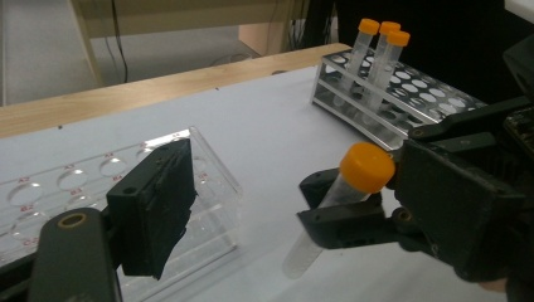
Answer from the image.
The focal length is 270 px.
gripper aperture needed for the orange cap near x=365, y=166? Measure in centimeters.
1.9
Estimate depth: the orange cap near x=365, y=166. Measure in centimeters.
11.0
